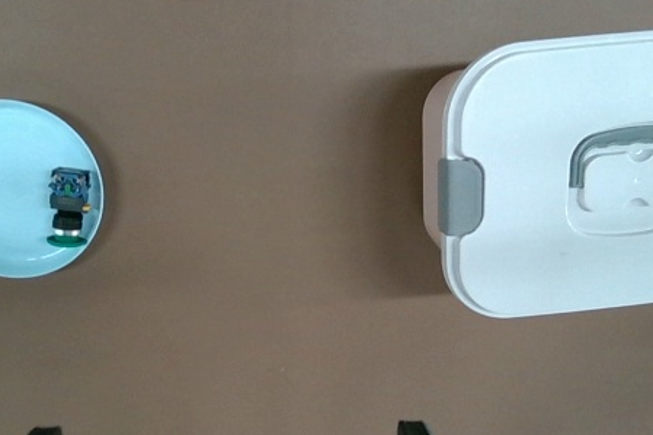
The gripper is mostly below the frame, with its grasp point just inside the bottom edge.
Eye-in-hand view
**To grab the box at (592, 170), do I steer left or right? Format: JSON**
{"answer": "right"}

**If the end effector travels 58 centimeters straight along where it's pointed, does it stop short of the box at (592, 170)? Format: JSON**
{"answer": false}

